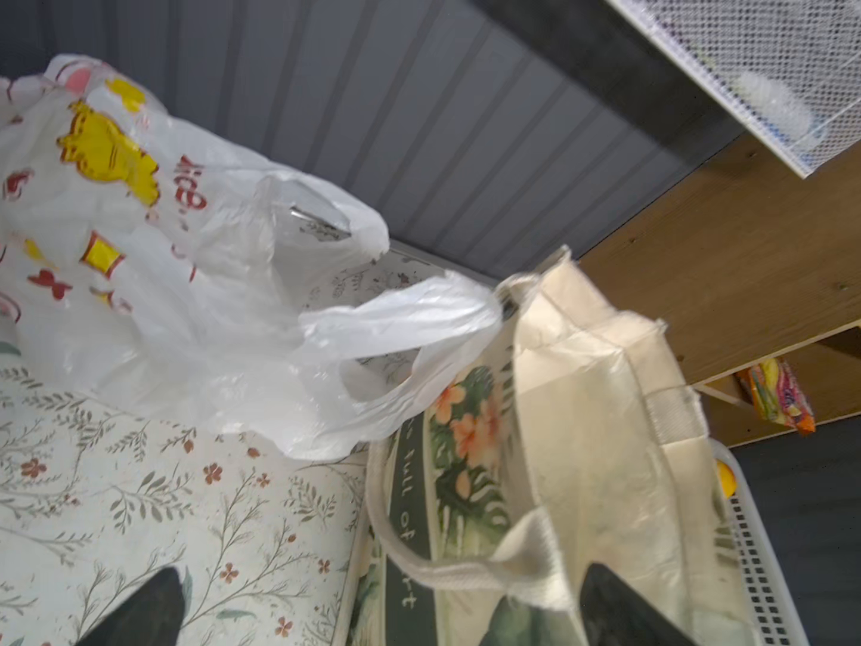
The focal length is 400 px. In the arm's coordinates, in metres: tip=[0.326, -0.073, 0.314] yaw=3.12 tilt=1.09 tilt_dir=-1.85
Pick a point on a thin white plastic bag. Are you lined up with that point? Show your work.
Thin white plastic bag: at (129, 249)
Spot straight below the gripper: (210, 620)
Gap right in the picture: about -0.099 m
Gap up in the picture: about 0.161 m
Picture right, in the arm's axes = (cos(yaw), sin(yaw)) = (cos(3.12), sin(3.12)) = (-1.000, 0.022)
Picture up, in the arm's axes = (-sin(yaw), cos(yaw)) = (-0.022, -1.000)
Move = gap right * picture right + gap up * picture up = -0.099 * (-1.000, 0.022) + 0.161 * (-0.022, -1.000) = (0.095, -0.163) m
New position = tip + move = (0.326, -0.073) + (0.095, -0.163) = (0.421, -0.236) m
Length of the move = sqrt(0.095^2 + (-0.163)^2) = 0.189 m
Lined up (within 0.02 m)? 0.189 >= 0.02, so no
